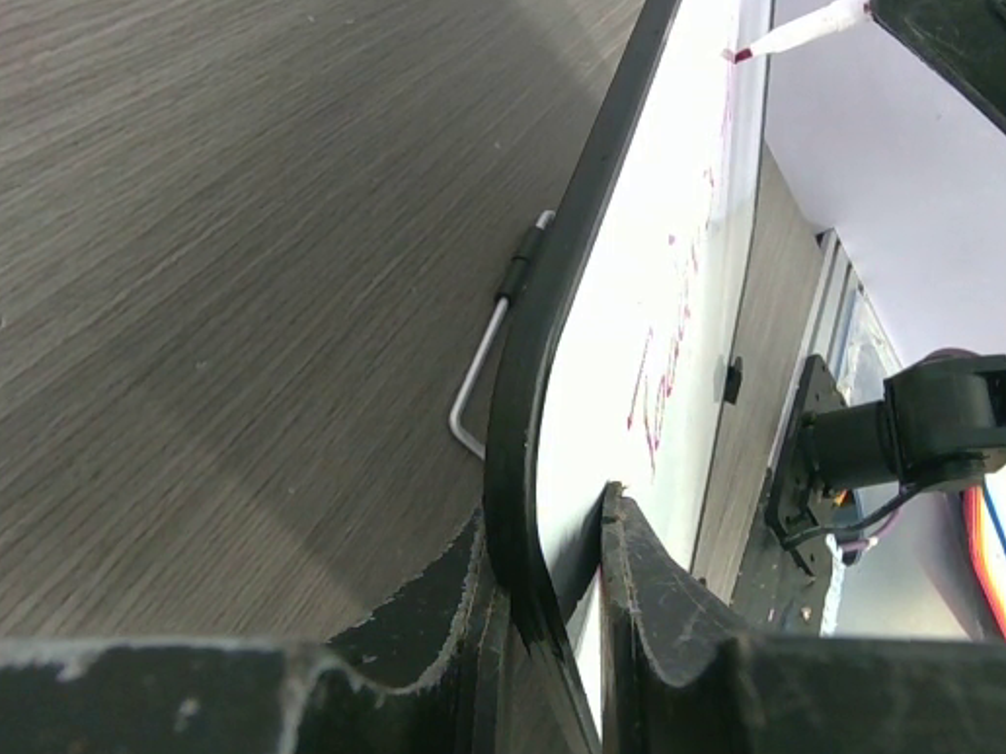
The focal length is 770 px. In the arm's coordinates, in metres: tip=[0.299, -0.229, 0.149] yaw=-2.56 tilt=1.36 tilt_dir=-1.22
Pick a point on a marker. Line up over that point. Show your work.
Marker: at (843, 14)
Going straight down, the gripper lands at: (228, 591)
Error right in the picture ≈ 0.094 m
Error up in the picture ≈ 0.180 m
Picture right, in the arm's axes = (cos(yaw), sin(yaw)) = (cos(-2.56), sin(-2.56)) = (-0.836, -0.549)
Picture up, in the arm's axes = (-sin(yaw), cos(yaw)) = (0.549, -0.836)
Move = error right × picture right + error up × picture up = 0.094 × (-0.836, -0.549) + 0.180 × (0.549, -0.836) = (0.020, -0.202) m
New position = tip + move = (0.299, -0.229) + (0.020, -0.202) = (0.319, -0.431) m
Distance to move = √(0.020² + (-0.202)²) = 0.203 m
Lined up already (within 0.02 m)? 0.203 ≥ 0.02, so no
